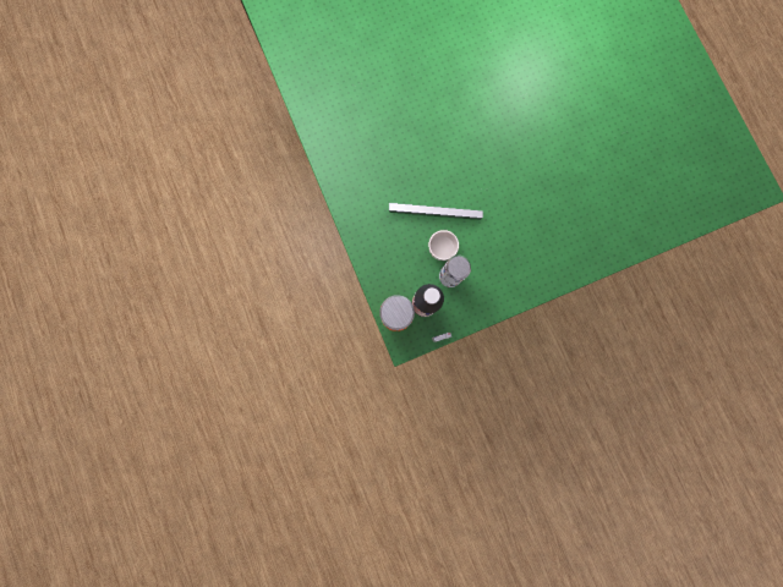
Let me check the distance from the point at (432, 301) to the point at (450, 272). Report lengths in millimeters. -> approximately 95 millimeters
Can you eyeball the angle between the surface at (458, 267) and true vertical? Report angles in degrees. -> approximately 90 degrees
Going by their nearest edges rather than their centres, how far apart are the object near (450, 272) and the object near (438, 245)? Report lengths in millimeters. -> approximately 11 millimeters
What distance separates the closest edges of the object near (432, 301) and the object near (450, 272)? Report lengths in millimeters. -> approximately 33 millimeters
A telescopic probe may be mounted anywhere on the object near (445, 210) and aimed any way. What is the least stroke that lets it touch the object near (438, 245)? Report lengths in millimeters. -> approximately 42 millimeters
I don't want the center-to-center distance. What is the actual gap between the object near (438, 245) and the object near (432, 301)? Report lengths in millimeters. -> approximately 77 millimeters
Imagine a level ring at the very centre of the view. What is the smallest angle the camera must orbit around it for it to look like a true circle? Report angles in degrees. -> approximately 6 degrees
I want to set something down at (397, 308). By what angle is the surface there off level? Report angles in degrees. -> approximately 0 degrees
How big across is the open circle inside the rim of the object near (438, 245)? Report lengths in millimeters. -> approximately 65 millimeters
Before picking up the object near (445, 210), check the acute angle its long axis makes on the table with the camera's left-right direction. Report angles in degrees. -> approximately 5 degrees
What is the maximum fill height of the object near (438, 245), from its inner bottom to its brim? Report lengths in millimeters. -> approximately 30 millimeters
